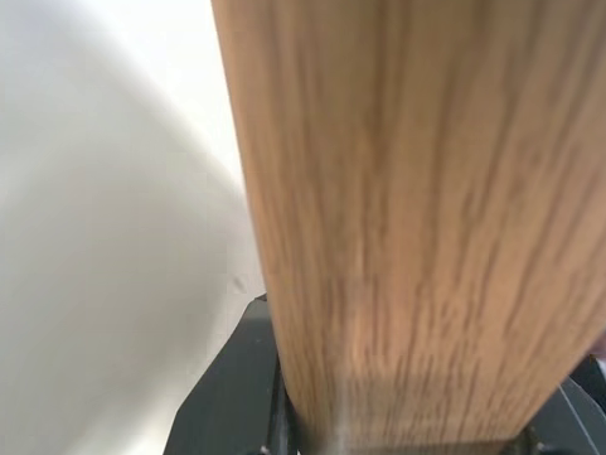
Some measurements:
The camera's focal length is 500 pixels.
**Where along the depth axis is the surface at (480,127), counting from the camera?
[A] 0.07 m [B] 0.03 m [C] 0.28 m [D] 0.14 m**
B

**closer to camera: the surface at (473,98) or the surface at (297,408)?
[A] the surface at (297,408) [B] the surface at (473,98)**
B

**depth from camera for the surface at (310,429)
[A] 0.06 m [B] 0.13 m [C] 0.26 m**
A

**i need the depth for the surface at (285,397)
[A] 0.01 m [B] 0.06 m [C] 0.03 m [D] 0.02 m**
B

